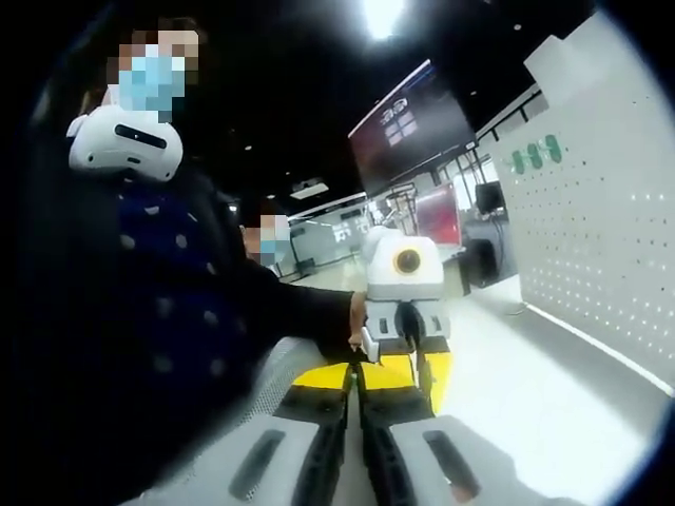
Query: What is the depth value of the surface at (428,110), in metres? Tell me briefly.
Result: Maybe 0.580 m.
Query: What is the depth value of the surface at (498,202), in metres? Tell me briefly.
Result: Maybe 2.287 m.
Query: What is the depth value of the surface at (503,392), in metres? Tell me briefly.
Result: Maybe 0.222 m.
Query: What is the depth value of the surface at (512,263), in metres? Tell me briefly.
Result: Maybe 2.048 m.
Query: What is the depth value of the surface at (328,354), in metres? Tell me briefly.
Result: Maybe 0.294 m.
